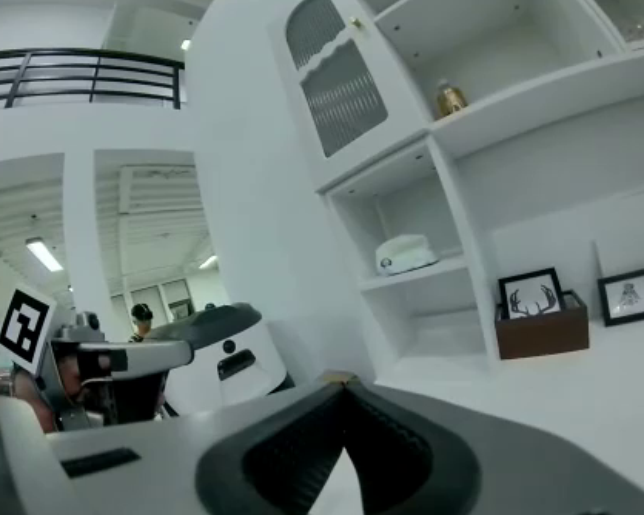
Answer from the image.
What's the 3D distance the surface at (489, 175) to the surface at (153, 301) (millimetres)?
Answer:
7208
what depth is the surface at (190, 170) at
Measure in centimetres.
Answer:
237.0
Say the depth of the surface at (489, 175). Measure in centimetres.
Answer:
50.3
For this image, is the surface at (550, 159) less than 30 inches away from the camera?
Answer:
yes
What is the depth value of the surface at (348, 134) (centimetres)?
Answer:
48.6
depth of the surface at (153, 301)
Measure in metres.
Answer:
5.552
